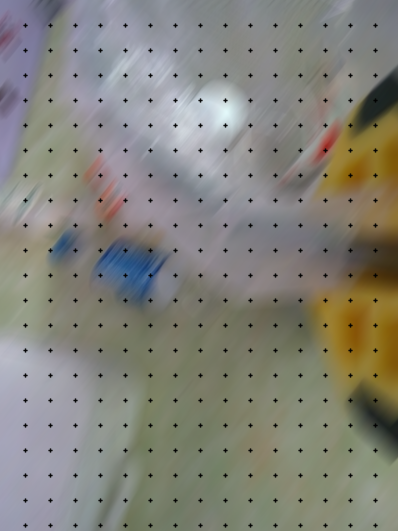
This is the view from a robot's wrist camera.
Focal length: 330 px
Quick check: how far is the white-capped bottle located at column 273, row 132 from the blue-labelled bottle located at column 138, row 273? Looks like 0.199 m.
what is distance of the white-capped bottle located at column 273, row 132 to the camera About 0.207 m from the camera.
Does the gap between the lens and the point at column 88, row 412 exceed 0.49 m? no
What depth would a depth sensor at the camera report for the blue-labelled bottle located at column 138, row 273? I'd say 0.343 m.
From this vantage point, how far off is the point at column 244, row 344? The camera is 0.342 m from the point at column 244, row 344.
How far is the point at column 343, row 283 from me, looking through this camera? Approximately 0.066 m.
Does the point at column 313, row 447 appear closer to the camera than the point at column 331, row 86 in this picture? no
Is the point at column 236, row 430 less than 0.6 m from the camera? yes
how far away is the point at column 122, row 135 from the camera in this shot Roughly 0.094 m from the viewpoint.
